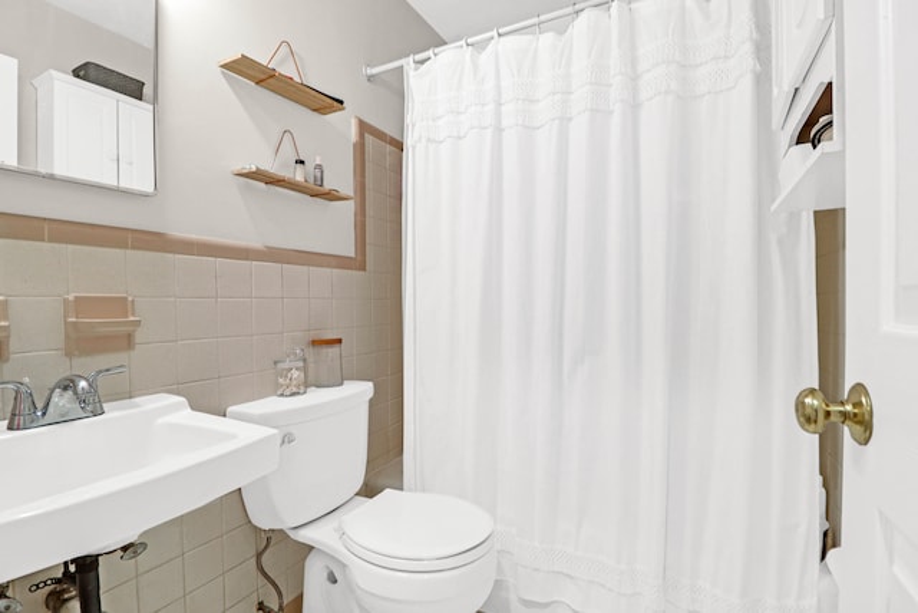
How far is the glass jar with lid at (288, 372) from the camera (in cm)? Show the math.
Edge pixels: (290, 350), (294, 396)
Actual span ≈ 14.3 cm
Apparent span = √((294 - 290)² + (396 - 350)²) = 46 px
Focal length ≈ 470 px
Distance = focal length × actual span / apparent span = 470 × 14.3 / 46 = 146.1 cm
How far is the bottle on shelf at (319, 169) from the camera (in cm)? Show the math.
Edge pixels: (318, 156), (318, 186)
Actual span ≈ 10.0 cm
Apparent span = 186 - 156 = 30 px
Distance = focal length × actual span / apparent span = 470 × 10.0 / 30 = 156.7 cm
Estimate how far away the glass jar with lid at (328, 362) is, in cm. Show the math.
Edge pixels: (326, 337), (327, 387)
Actual span ≈ 16.8 cm
Apparent span = √((327 - 326)² + (387 - 337)²) = 50 px
Distance = focal length × actual span / apparent span = 470 × 16.8 / 50 = 157.9 cm
